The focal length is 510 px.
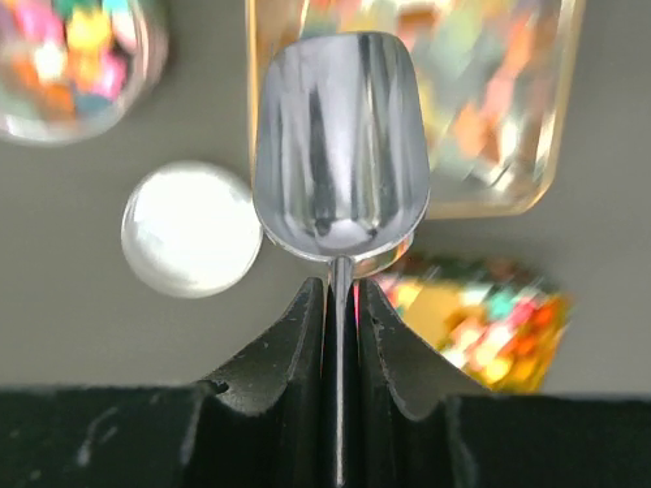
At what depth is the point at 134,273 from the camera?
35.1 cm

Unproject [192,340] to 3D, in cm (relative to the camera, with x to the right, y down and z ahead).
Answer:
(-9.6, 6.9, 37.9)

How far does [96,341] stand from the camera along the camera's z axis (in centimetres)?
36.7

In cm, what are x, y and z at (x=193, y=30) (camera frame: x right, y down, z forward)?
(-7.7, -12.5, 29.8)

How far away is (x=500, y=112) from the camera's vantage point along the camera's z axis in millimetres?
339

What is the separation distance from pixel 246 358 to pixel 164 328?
0.985 feet

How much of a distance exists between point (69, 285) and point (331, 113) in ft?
0.905

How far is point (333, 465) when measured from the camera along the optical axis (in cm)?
9.8

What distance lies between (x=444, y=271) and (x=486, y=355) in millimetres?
95

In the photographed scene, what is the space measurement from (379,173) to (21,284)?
29.6cm

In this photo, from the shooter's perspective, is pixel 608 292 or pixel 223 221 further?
pixel 608 292

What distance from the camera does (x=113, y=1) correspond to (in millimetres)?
259

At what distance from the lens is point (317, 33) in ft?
0.980

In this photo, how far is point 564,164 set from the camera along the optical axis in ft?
1.220

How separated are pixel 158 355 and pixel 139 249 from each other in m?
0.087

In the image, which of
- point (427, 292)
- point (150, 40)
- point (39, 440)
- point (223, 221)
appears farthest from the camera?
point (427, 292)

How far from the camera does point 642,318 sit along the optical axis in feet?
1.462

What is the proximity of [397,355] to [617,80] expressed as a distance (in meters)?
0.357

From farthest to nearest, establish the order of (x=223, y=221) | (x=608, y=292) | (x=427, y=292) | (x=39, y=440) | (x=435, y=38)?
(x=608, y=292)
(x=427, y=292)
(x=223, y=221)
(x=435, y=38)
(x=39, y=440)

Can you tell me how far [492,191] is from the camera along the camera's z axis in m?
0.358

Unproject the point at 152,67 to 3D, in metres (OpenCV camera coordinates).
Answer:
(-0.096, -0.099, 0.286)

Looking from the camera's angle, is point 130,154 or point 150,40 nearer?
point 150,40
